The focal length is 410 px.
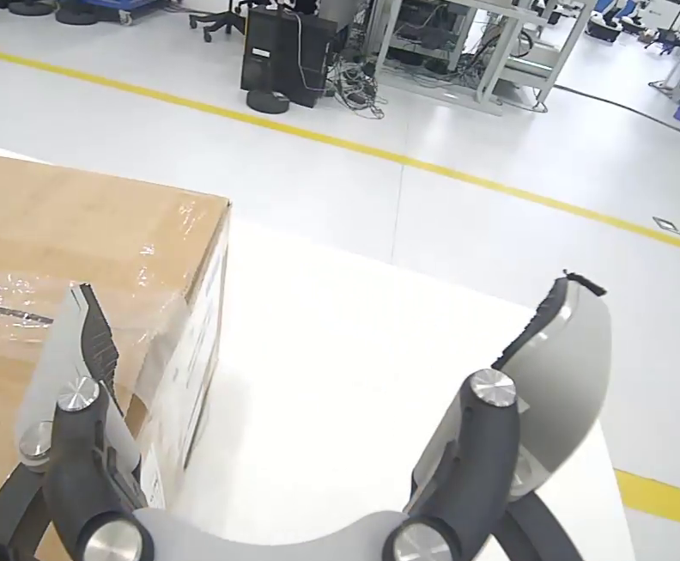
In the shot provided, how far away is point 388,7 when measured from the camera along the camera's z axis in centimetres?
312.1

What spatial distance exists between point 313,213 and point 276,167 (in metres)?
0.336

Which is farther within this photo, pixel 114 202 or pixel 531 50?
pixel 531 50

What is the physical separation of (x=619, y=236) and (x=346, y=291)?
6.711 feet

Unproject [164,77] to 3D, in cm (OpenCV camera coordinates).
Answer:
(-99.4, -112.1, 219.6)

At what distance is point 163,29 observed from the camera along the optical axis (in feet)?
9.031

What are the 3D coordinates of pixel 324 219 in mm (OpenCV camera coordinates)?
(-67, -210, 1633)

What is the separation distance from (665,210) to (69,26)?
3.701 meters

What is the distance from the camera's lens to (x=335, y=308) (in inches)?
17.52

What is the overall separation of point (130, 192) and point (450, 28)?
3.862 metres

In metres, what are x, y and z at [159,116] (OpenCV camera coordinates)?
(-0.866, -0.759, 1.870)

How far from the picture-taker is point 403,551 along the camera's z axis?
0.201 ft

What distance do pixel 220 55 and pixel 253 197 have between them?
5.311ft

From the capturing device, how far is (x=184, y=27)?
113.57 inches

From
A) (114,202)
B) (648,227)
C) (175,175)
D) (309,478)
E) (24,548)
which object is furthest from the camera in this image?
(648,227)

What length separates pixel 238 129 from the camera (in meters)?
1.974

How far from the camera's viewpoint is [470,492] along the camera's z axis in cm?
7.3

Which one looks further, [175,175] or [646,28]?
[646,28]

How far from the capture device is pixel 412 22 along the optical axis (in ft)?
10.897

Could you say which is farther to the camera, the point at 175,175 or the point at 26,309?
the point at 175,175

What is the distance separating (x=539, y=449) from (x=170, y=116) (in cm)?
215.6

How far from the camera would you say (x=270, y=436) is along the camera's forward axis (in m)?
0.335

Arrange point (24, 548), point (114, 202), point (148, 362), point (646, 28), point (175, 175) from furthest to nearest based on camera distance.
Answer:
point (646, 28) → point (175, 175) → point (114, 202) → point (148, 362) → point (24, 548)
